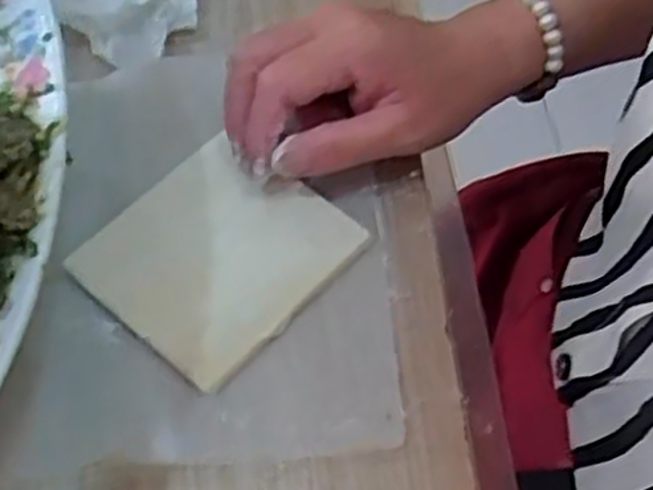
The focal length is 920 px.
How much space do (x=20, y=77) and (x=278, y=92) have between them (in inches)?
4.07

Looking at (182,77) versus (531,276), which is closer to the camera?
(182,77)

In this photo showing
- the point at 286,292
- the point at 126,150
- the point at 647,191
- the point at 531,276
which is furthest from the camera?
the point at 531,276

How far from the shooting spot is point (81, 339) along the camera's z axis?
38.9cm

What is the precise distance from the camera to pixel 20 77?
0.337m

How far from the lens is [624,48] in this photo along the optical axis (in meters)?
0.464

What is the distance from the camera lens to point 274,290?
0.394 metres

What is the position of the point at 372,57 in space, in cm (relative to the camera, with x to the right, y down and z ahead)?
(2.0, -7.9, 38.7)

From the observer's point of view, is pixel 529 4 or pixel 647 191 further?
pixel 529 4

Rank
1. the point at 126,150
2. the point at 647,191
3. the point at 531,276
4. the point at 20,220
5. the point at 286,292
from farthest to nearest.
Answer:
the point at 531,276 → the point at 126,150 → the point at 286,292 → the point at 647,191 → the point at 20,220

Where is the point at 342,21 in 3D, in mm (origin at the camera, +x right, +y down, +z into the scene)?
(7, -94, 386)

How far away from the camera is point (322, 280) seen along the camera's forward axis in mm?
396

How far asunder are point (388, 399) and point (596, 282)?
12.8 cm

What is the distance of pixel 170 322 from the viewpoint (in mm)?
392

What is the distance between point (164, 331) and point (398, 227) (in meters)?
0.111

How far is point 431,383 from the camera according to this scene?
0.374m

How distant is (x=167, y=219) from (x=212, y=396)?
3.50 inches

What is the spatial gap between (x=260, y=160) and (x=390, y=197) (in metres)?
0.063

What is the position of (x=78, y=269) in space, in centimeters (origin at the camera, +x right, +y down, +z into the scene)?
(-10.9, 1.1, 40.6)

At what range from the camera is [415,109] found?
0.394 meters

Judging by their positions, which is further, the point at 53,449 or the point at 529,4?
the point at 529,4

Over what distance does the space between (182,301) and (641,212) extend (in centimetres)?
19.4

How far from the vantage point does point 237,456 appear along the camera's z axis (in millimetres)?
365
